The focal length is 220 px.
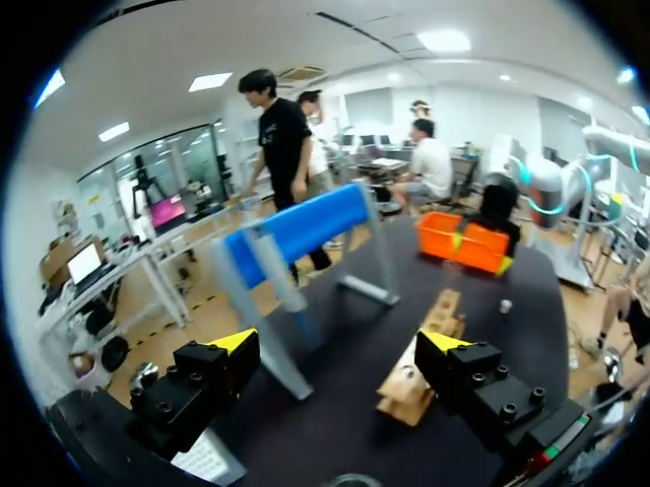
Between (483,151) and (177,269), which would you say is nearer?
(177,269)

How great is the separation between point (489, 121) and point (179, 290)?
6.107 m

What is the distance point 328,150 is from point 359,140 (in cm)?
75.3

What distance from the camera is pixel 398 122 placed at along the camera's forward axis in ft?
14.864

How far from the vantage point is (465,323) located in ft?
1.269

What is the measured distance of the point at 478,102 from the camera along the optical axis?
3014mm

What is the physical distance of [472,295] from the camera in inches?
17.69

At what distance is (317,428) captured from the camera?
0.250 metres

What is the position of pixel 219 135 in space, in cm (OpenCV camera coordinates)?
(-298.6, -306.5, 436.8)

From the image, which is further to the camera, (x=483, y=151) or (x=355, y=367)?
(x=483, y=151)

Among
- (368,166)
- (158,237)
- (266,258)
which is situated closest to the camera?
(266,258)

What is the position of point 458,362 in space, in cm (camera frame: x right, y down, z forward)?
(4.5, 4.0, 6.2)

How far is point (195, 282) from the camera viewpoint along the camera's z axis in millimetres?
2018

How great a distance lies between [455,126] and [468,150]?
49.99 inches

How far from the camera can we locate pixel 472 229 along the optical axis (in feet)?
2.003

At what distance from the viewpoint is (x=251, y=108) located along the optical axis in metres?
3.702

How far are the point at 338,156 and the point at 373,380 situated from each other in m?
2.913

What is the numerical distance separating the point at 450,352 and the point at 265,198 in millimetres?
4728

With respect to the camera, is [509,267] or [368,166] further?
[368,166]

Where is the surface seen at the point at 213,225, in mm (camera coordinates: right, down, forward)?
(-2223, -517, 3474)

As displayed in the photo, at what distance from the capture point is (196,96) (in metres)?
2.592

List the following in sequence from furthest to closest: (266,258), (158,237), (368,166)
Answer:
(368,166), (158,237), (266,258)

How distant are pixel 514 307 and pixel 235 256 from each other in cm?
58.7
